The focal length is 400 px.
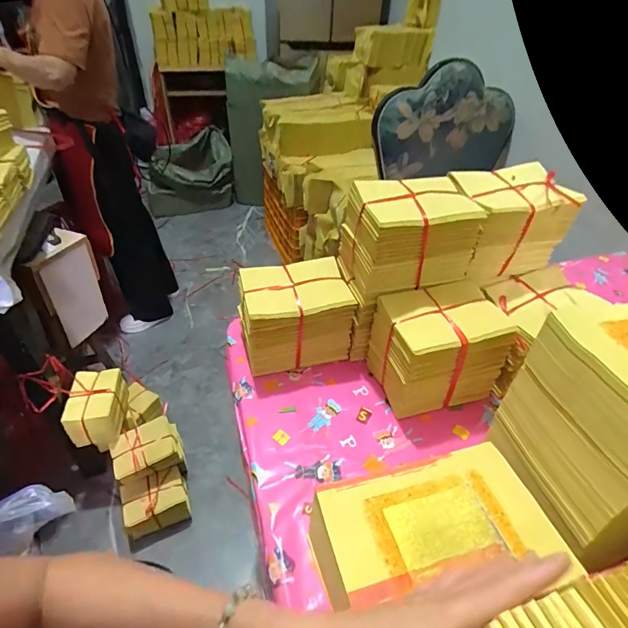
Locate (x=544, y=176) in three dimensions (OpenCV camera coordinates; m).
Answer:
(0.353, -0.210, 0.603)

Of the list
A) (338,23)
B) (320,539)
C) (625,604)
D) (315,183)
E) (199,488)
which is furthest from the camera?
(338,23)

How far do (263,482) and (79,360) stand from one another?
1148 mm

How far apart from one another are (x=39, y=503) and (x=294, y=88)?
2.104 m

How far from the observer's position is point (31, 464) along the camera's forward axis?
3.713 ft

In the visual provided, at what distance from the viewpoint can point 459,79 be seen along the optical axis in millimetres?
1078

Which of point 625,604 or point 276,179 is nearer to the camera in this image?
point 625,604

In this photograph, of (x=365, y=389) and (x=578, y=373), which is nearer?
(x=578, y=373)

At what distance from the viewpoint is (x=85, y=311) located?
4.088ft

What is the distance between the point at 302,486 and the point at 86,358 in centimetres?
117.3

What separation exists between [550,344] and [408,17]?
230.8cm

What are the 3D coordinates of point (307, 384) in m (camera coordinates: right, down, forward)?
(-0.010, 0.112, 0.623)

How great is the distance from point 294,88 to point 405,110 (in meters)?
1.201

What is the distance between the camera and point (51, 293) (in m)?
1.125

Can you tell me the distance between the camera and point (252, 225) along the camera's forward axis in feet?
7.745

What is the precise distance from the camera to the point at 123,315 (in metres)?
1.820

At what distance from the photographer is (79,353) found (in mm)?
1367

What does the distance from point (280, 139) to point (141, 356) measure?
1175mm

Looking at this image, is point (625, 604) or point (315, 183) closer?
point (625, 604)

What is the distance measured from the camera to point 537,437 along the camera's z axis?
455mm

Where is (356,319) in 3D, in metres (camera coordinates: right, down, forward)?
(0.065, 0.008, 0.604)

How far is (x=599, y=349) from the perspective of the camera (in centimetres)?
39.0

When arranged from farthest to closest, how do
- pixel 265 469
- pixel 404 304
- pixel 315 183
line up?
pixel 315 183 > pixel 404 304 > pixel 265 469
